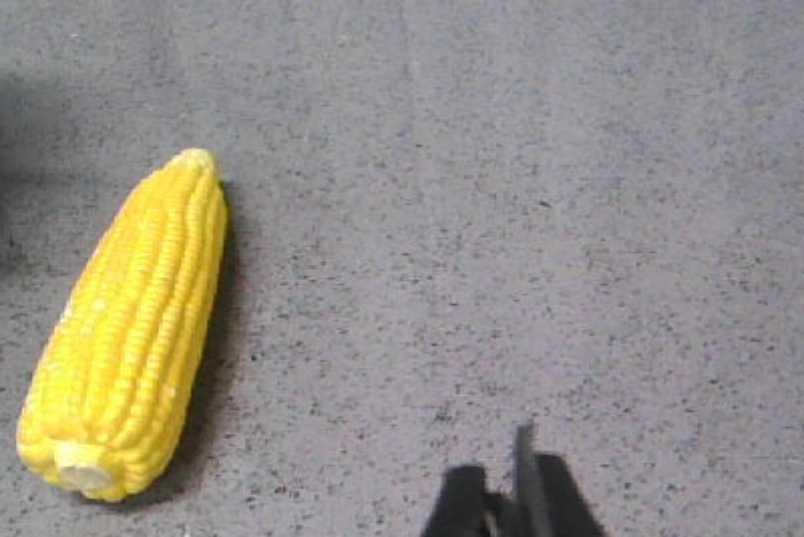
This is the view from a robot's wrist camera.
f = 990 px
* **width of the corn in scene:** 50 mm
* **the corn observed depth:** 321 mm
